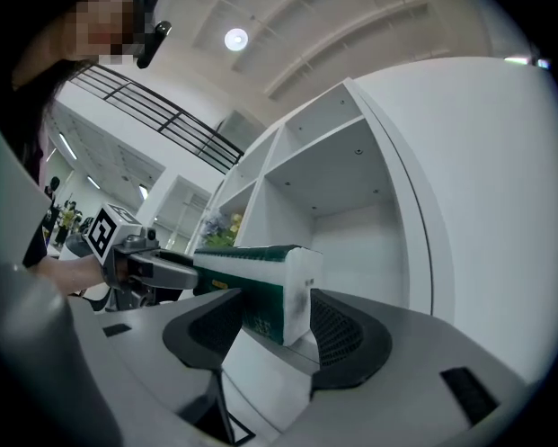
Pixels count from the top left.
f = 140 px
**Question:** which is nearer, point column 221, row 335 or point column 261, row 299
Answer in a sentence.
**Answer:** I'd say point column 221, row 335.

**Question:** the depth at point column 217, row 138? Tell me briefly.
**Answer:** Looks like 101.6 inches.

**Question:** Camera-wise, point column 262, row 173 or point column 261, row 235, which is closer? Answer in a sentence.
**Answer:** The closer one is point column 261, row 235.

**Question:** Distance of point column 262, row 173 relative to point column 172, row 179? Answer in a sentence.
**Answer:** That's roughly 84.8 inches.

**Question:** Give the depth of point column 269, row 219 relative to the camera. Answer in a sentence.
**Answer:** Its depth is about 13.1 inches.

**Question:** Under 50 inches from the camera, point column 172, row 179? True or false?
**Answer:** False.

